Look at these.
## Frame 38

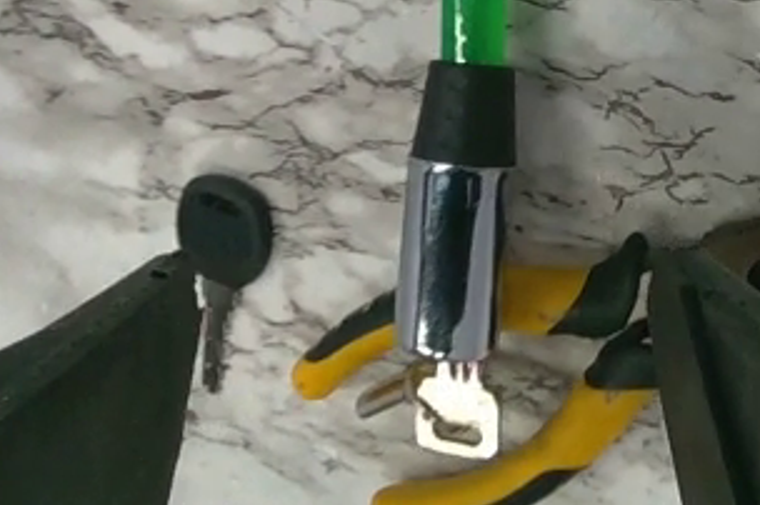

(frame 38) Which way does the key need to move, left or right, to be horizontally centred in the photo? right
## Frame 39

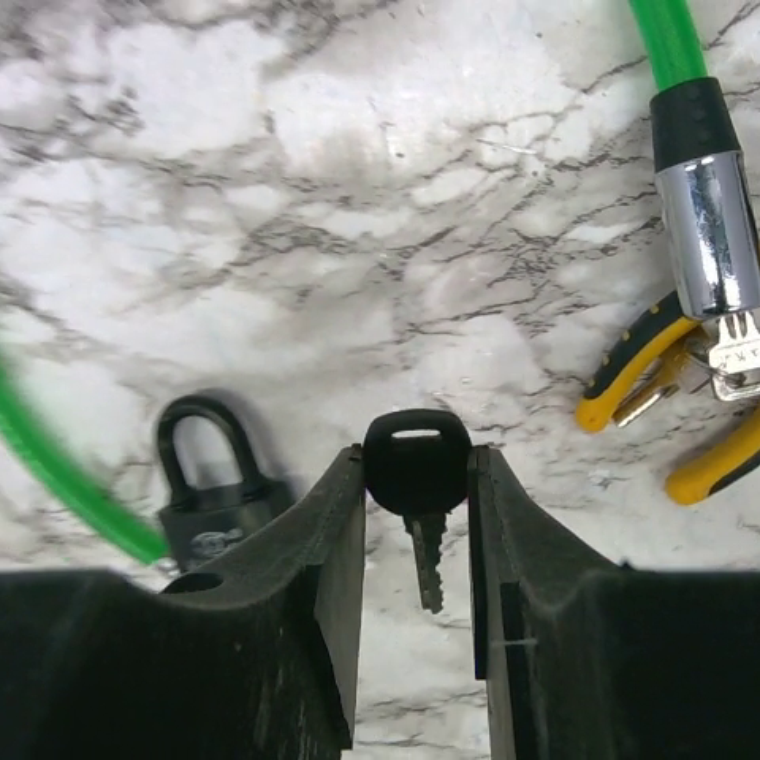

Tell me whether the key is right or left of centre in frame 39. right
